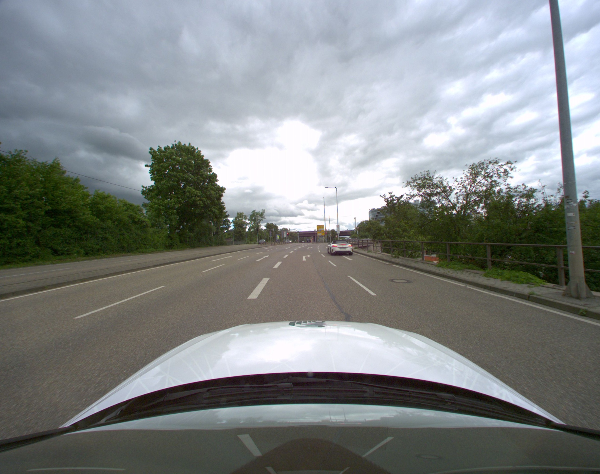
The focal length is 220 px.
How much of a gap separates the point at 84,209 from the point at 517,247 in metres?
27.6

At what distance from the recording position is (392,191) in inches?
839

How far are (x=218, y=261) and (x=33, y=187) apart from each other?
47.7ft

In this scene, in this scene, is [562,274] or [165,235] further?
[165,235]

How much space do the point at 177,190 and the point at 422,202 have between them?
31522 millimetres

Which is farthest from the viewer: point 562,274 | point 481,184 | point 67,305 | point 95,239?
point 95,239

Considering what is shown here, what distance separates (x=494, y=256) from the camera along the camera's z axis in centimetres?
847

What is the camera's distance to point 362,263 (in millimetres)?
13000

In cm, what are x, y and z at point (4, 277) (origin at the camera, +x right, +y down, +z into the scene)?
(-1281, 178, 961)

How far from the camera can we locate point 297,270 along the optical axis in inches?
402

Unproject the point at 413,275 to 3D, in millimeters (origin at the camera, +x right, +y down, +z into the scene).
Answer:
(4270, 1513, 8749)

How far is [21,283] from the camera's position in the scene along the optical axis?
7.45 metres

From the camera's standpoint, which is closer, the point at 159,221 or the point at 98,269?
the point at 98,269

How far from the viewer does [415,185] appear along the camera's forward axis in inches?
449

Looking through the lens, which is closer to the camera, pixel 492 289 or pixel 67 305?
pixel 67 305

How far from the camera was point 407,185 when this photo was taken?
1333 cm

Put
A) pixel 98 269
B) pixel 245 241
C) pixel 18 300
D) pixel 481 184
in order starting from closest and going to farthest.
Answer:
1. pixel 18 300
2. pixel 481 184
3. pixel 98 269
4. pixel 245 241

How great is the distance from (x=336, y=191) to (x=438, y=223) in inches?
1279

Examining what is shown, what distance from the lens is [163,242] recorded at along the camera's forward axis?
29.7 meters

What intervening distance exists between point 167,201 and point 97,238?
478 inches

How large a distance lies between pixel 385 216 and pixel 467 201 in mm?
9529

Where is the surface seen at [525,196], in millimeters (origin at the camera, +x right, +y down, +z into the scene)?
(7701, -1356, 7806)

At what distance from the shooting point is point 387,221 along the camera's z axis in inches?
822
